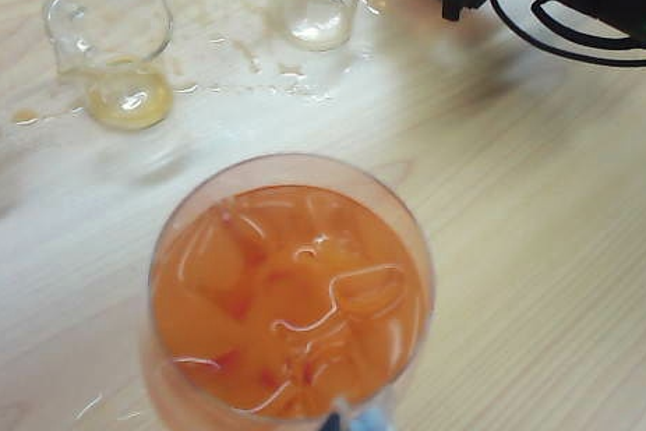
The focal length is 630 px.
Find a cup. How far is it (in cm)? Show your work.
Position in the image: (109, 28)
Opposite edges: (57, 56), (161, 54)
Span in pixels = √((161 - 57)² + (56 - 54)²) = 104 px
Physical span ≈ 5.9 cm
Depth = focal length × physical span / span in pixels = 630 × 5.9 / 104 = 35.7 cm
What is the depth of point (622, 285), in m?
0.40
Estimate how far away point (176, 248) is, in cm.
15.8
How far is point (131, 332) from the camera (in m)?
0.32
